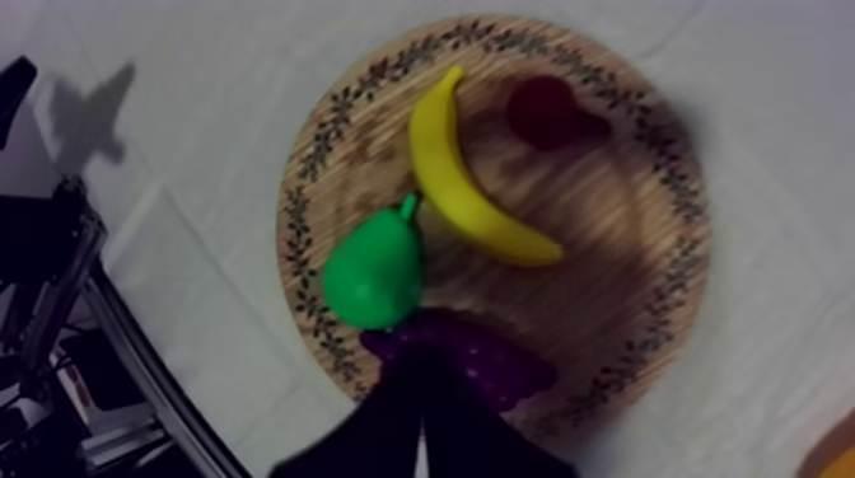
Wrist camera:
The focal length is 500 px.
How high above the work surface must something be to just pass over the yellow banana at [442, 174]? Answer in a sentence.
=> The top of the yellow banana at [442, 174] is 0.035 m above the work surface.
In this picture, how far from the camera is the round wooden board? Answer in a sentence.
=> The camera sees the round wooden board at a depth of 0.309 m.
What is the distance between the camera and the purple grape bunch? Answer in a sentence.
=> The photo places the purple grape bunch at a depth of 0.286 m.
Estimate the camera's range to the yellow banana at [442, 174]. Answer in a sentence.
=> The camera sees the yellow banana at [442, 174] at a depth of 0.311 m.
